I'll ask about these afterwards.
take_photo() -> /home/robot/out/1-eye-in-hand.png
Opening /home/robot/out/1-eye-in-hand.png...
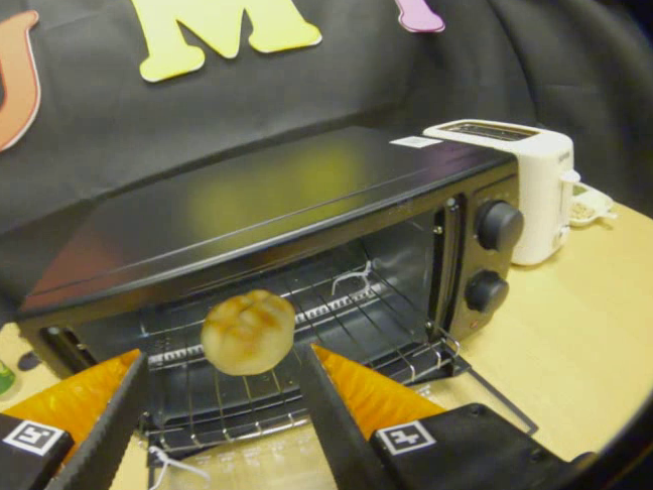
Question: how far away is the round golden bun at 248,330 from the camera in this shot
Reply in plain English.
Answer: 20.6 cm.

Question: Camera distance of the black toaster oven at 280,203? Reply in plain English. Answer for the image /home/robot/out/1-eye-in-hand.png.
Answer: Around 18.0 cm.

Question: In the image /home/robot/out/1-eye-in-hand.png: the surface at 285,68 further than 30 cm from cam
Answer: yes

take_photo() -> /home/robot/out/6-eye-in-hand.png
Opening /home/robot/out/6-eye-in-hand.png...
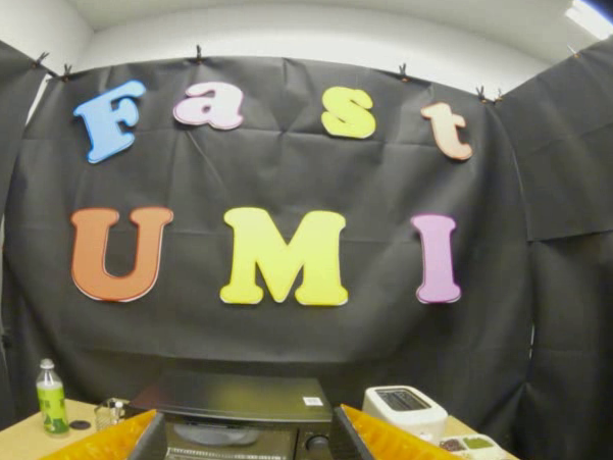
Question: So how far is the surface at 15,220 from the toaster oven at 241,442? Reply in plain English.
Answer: I'd say 95.1 cm.

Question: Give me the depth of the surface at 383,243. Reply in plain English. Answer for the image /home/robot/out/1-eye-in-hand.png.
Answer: It's 29.5 cm away.

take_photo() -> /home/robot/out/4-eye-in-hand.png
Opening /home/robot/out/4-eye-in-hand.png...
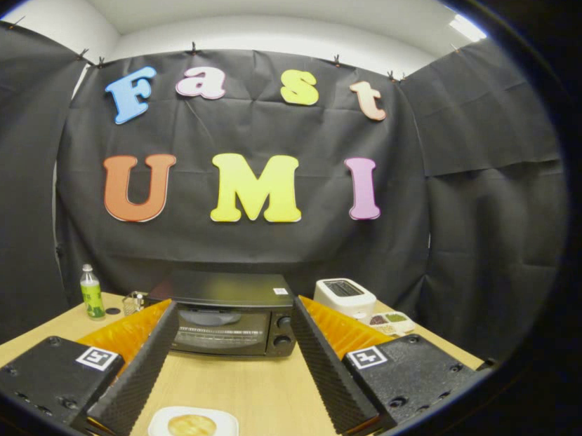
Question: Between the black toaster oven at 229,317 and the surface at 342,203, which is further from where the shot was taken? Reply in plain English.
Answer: The surface at 342,203 is more distant.

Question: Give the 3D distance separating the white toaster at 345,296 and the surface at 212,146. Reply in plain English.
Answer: Approximately 75.3 cm.

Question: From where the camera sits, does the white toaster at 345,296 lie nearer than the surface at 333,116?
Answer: yes

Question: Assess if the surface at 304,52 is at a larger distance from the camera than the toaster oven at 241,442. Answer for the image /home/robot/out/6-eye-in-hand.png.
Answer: yes

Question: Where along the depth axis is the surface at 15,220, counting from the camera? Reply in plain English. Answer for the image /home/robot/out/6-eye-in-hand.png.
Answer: Estimated at 70.4 cm.

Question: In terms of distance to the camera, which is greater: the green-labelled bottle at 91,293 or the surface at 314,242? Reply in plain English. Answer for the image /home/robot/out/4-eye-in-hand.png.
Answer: The surface at 314,242, it's more distant.

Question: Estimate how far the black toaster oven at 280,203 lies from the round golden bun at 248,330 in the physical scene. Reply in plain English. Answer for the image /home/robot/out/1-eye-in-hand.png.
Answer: About 10.0 cm.

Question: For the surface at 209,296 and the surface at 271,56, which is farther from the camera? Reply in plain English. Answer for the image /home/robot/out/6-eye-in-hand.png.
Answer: Probably the surface at 271,56.

